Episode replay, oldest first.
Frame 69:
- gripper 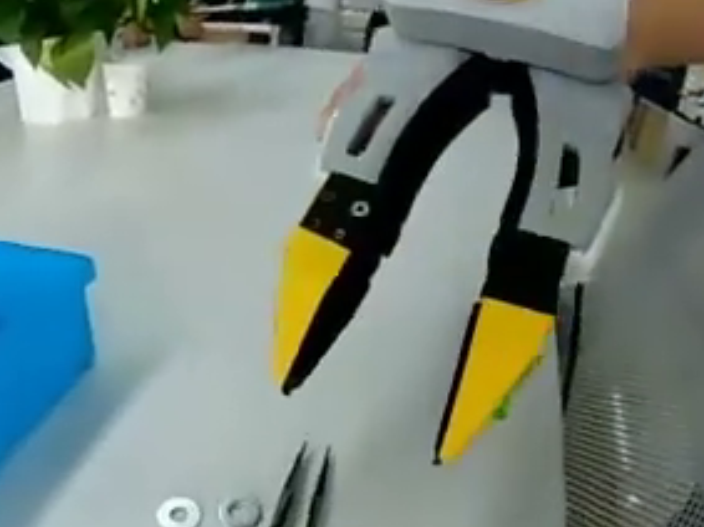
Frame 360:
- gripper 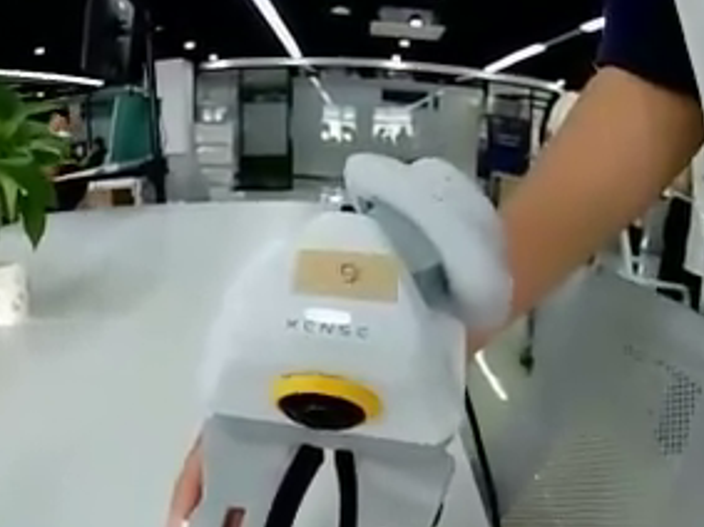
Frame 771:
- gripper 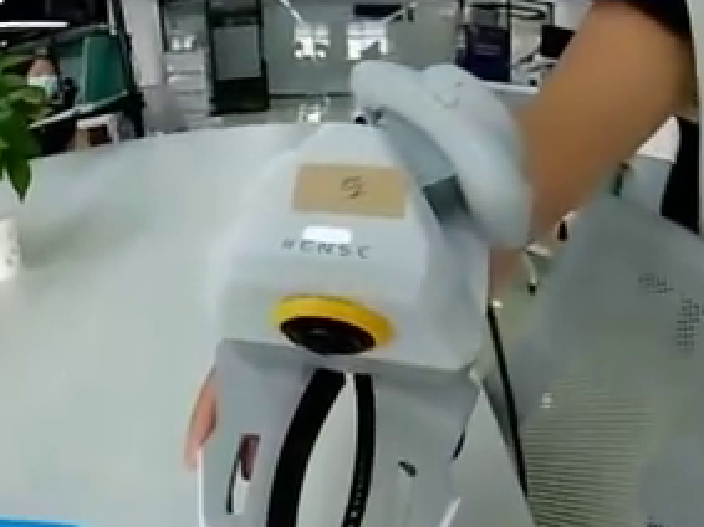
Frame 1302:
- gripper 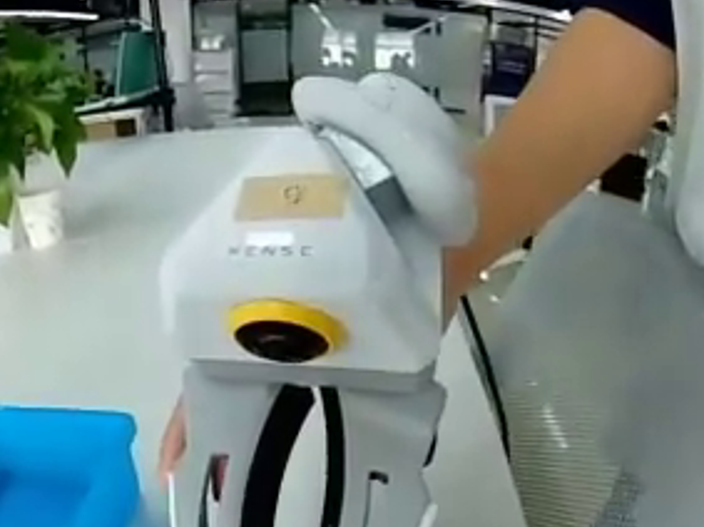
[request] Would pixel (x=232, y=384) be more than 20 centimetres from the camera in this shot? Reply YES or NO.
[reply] NO
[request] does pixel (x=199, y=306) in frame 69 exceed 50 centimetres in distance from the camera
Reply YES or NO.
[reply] NO
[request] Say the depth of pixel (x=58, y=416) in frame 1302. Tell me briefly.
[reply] 24.4 centimetres.
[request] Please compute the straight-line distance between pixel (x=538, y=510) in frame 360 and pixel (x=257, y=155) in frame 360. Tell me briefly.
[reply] They're about 581.1 centimetres apart.
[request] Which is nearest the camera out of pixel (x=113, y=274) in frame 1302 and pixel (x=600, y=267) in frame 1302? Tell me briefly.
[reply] Pixel (x=600, y=267) in frame 1302 is closer.
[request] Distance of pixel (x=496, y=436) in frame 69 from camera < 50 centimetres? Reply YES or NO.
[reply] YES
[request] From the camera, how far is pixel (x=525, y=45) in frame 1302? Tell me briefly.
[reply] It's roughly 583.3 centimetres from the lens.
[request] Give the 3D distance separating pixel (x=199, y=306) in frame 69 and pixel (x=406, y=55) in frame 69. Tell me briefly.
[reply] Approximately 17.5 centimetres.
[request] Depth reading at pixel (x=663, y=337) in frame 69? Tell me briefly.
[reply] Maybe 24.7 centimetres.
